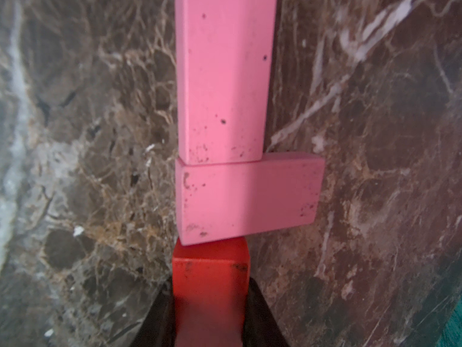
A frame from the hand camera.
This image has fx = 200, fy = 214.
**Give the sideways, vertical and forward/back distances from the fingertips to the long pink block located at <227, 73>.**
Right 0.6 cm / up 8.5 cm / forward 0.8 cm.

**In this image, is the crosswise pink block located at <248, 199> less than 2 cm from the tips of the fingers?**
No.

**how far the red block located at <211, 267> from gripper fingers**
2.7 cm.

